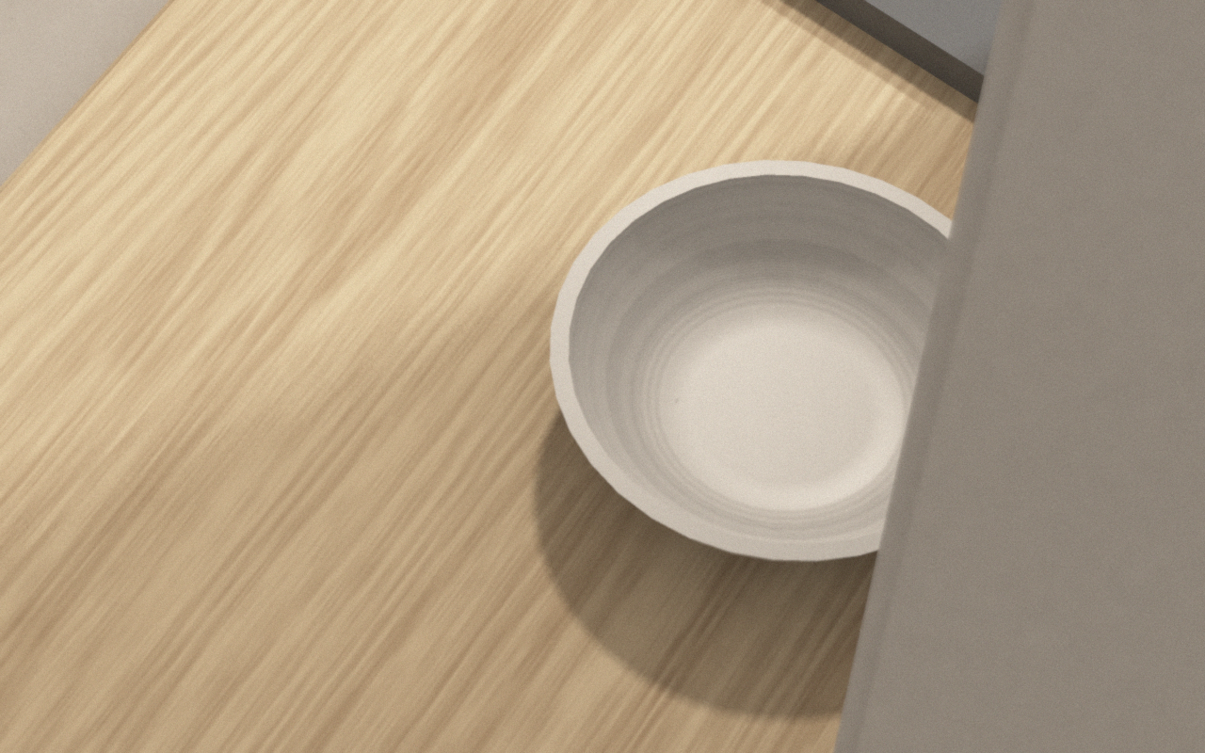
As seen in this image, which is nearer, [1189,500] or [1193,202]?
[1193,202]

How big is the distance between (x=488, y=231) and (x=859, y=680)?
19.4cm

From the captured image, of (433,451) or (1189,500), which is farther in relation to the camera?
(433,451)

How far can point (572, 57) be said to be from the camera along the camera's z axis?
550mm

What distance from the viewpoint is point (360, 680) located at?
481 millimetres

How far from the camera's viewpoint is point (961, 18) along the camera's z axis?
54.8cm

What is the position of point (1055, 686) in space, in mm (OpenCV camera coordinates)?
(47, 33, 324)

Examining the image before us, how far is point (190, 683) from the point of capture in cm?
47.9

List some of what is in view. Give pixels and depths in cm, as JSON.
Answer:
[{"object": "bowl", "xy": [752, 353], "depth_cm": 51.2}]

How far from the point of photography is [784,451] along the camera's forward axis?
502mm

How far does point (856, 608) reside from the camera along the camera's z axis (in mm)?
491

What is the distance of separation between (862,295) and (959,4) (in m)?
0.07

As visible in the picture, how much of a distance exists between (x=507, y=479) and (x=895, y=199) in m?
0.08

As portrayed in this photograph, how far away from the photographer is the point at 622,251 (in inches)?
19.93

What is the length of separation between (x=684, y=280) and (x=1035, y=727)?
193 mm

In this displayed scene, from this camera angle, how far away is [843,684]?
1.586 feet

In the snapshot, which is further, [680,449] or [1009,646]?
[680,449]

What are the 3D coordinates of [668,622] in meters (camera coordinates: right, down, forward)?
(0.010, 0.039, 0.488)
